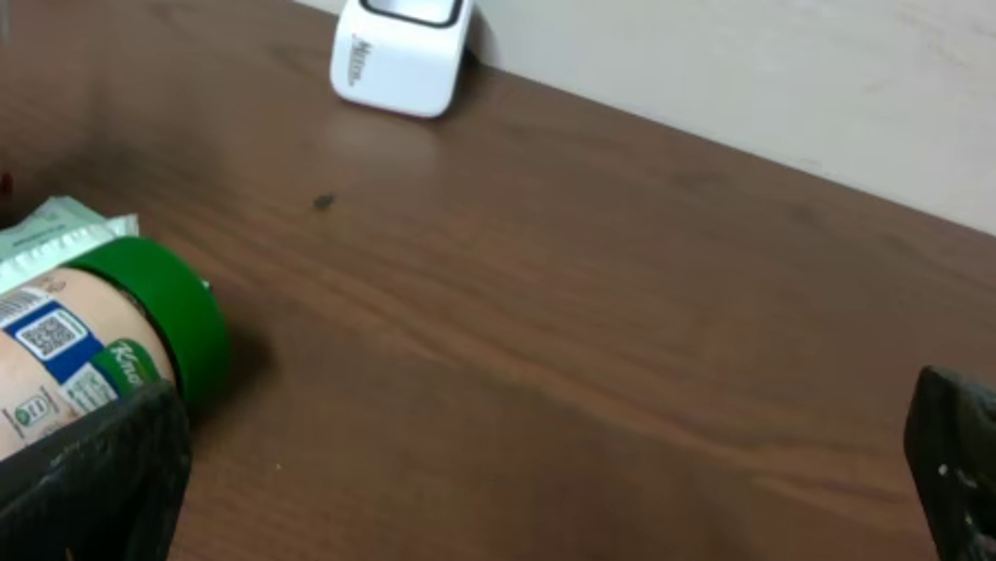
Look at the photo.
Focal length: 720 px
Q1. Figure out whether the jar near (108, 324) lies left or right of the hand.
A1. Aligning the TCP with the jar near (108, 324) requires a shift to the left.

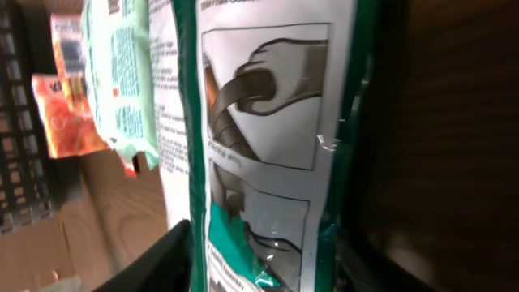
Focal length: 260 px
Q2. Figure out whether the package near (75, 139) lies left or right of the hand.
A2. Aligning the TCP with the package near (75, 139) requires a shift to the left.

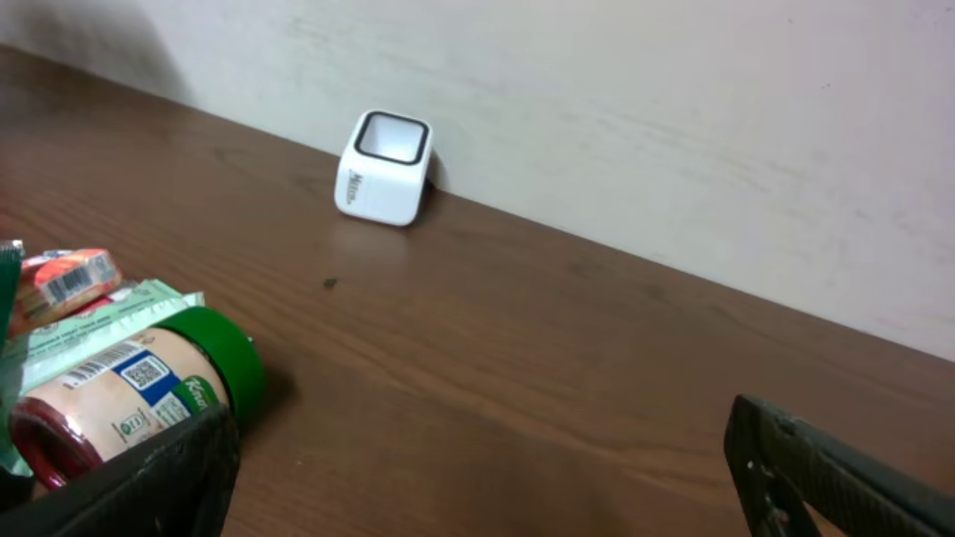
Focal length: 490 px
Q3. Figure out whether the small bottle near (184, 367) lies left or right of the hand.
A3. Aligning the TCP with the small bottle near (184, 367) requires a shift to the left.

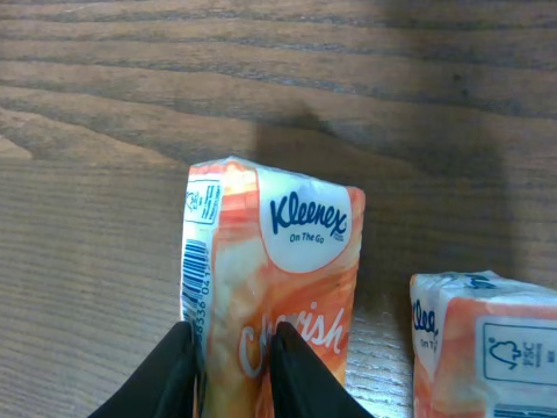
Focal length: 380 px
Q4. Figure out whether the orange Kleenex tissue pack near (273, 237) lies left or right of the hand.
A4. Aligning the TCP with the orange Kleenex tissue pack near (273, 237) requires a shift to the right.

